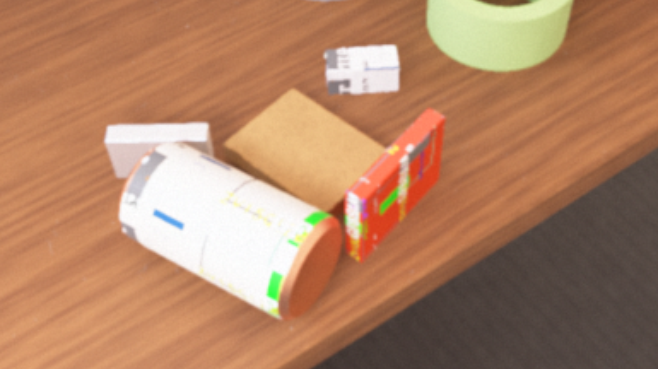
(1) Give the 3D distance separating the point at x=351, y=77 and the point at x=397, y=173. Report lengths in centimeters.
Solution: Roughly 13 cm
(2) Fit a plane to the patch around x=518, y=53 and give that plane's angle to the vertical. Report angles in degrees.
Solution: Roughly 0 deg
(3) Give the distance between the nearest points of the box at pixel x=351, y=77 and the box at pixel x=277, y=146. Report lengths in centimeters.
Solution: Roughly 2 cm
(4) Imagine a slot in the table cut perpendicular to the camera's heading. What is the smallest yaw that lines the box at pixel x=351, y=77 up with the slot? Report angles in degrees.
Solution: Roughly 3 deg
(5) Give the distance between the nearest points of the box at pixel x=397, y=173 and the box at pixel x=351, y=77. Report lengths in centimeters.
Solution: Roughly 8 cm
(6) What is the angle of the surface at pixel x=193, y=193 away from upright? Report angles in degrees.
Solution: Roughly 77 deg
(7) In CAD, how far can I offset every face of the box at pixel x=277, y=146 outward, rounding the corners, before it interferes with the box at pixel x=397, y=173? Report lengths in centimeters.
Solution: Roughly 2 cm
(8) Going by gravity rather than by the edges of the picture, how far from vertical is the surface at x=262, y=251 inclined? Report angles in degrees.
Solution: Roughly 56 deg
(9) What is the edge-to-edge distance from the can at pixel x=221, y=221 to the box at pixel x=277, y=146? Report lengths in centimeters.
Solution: Roughly 2 cm
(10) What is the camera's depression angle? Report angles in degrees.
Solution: Roughly 52 deg
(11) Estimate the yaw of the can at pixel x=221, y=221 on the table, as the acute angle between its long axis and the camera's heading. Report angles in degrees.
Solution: Roughly 56 deg
